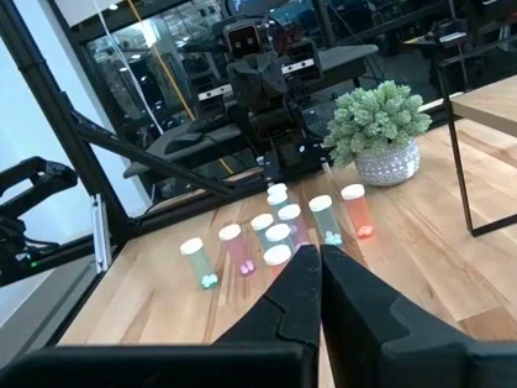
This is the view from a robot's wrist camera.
Prompt: In standard pixel coordinates, does the pink bottle near x=232, y=236 have a larger x-coordinate than the plant?
Response: No.

Prompt: When the plant is dragged toward the photo's centre, which side of it leads, right or left?
Response: Left.

Prompt: Turn the image a quarter turn counterclockwise. Which of the pink bottle near x=232, y=236 or the plant would then be further left?
Response: The plant.

Prompt: Scanning the photo bottom row first and moving up, which gets encountered later, the pink bottle near x=232, y=236 or the plant?
Response: The plant.

